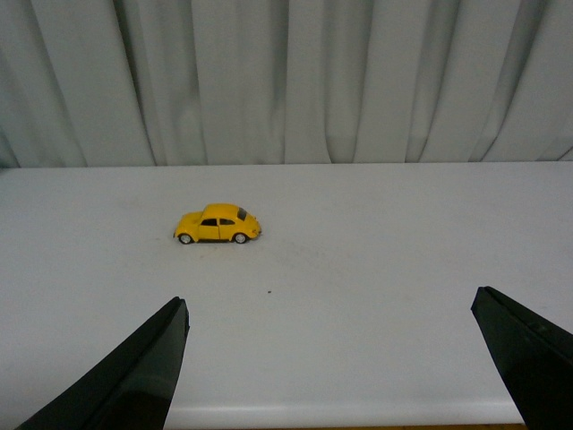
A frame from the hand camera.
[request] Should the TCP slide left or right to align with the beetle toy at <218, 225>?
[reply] Measured against the claw, the beetle toy at <218, 225> lies left.
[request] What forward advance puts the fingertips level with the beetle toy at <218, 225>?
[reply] The forward distance from the fingertips along the gripper's pointing direction to the beetle toy at <218, 225> is 32.5 centimetres.
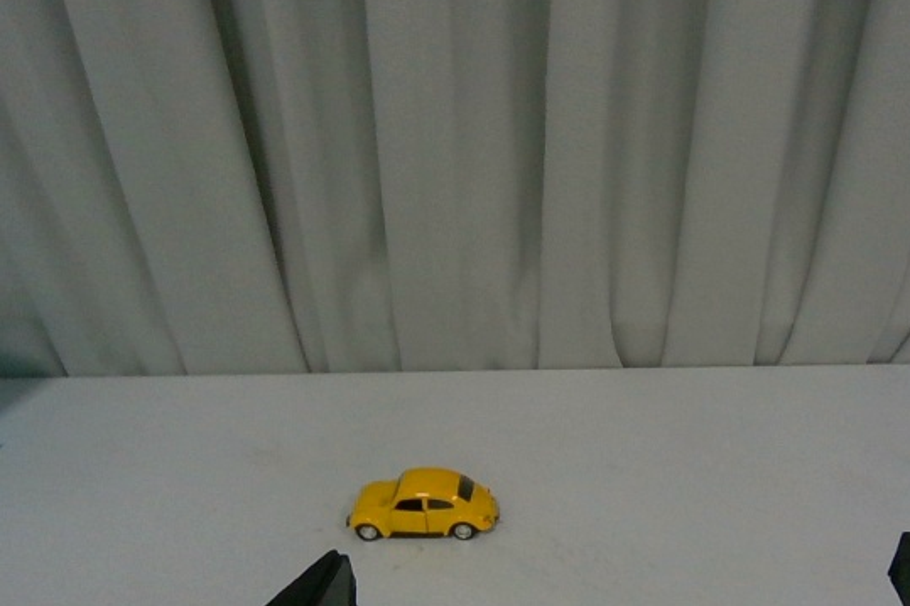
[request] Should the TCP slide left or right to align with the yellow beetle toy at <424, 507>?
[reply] Measured against the claw, the yellow beetle toy at <424, 507> lies left.
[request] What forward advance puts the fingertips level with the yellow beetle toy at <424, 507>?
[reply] The forward distance from the fingertips along the gripper's pointing direction to the yellow beetle toy at <424, 507> is 28.1 centimetres.
